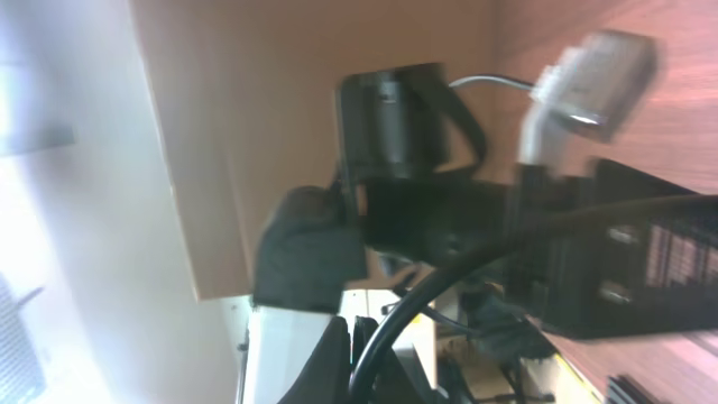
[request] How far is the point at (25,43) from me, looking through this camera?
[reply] 183.2 centimeters
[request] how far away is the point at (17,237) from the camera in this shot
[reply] 203.2 centimeters
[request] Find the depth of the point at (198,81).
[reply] 74.8 centimeters
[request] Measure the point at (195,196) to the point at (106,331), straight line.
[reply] 204.5 centimeters
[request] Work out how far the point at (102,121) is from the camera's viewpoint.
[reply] 195.3 centimeters
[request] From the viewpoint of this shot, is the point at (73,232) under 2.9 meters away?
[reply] yes
